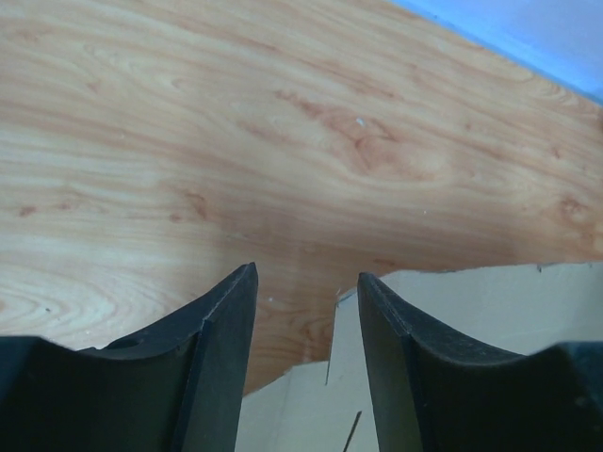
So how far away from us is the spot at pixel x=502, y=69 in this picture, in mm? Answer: 427 millimeters
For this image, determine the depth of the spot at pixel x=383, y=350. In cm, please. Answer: 9.4 centimeters
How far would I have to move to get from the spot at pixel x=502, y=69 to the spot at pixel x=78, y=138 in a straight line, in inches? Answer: 17.5 inches
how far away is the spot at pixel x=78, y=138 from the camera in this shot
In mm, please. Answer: 260 millimeters
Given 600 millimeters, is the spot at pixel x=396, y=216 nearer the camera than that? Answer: yes
